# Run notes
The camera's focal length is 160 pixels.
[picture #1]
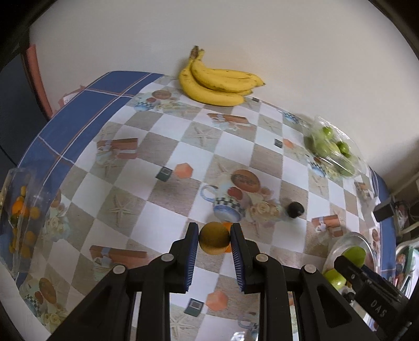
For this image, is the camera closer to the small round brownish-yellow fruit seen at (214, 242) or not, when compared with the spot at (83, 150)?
Yes.
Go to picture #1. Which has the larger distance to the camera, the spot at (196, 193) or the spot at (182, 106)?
The spot at (182, 106).
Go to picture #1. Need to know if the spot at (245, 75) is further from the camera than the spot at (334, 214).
Yes.
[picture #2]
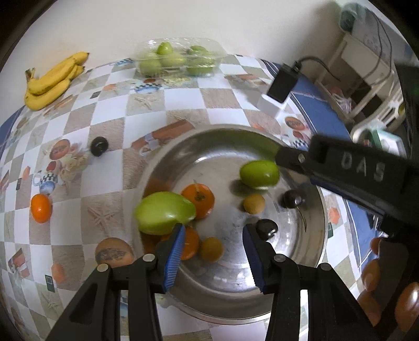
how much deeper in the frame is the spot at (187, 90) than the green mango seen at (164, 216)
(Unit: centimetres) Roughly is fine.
13 centimetres.
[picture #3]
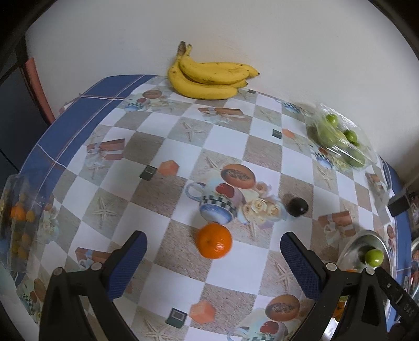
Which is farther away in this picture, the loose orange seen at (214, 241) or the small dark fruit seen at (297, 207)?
The small dark fruit.
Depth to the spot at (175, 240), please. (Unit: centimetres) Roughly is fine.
19 centimetres.
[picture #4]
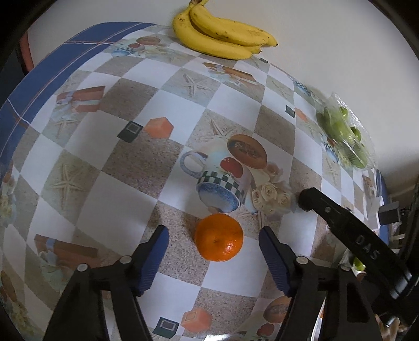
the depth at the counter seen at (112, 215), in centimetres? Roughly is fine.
12 centimetres.
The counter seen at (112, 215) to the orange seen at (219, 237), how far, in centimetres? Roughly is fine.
10 centimetres.
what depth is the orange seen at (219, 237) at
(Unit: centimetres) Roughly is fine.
11 centimetres.
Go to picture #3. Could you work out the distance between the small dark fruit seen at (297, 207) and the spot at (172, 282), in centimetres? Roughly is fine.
19 centimetres.
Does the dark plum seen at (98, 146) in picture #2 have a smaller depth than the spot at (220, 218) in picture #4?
No.
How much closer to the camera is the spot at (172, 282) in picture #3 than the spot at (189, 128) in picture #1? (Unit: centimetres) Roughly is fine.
14 centimetres.
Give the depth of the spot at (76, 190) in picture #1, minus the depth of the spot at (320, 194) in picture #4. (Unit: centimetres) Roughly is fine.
7 centimetres.
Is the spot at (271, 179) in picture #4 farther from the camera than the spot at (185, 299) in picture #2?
Yes.
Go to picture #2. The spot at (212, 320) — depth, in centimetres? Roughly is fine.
11 centimetres.
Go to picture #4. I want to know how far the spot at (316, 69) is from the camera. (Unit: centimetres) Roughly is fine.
25 centimetres.
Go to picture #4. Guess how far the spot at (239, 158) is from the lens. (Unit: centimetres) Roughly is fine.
18 centimetres.
